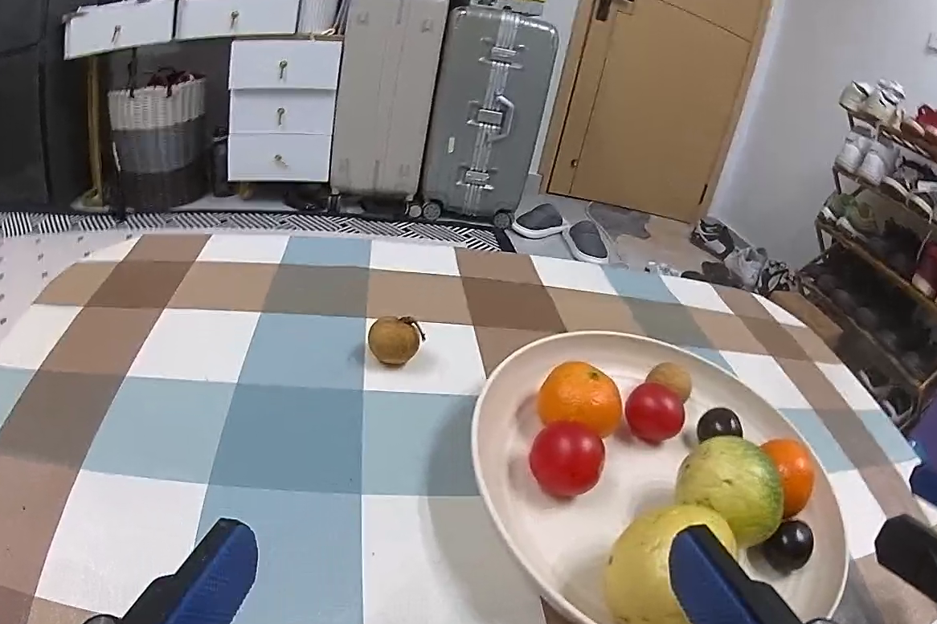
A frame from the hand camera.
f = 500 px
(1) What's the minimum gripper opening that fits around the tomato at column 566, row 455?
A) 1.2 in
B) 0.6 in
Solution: A
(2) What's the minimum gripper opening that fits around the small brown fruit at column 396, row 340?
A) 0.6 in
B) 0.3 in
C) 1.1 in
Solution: C
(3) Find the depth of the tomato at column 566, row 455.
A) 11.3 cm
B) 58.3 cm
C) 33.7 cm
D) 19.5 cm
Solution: D
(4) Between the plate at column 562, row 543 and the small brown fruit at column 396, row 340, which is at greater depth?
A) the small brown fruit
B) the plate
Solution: A
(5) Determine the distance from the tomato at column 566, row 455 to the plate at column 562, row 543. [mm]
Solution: 36 mm
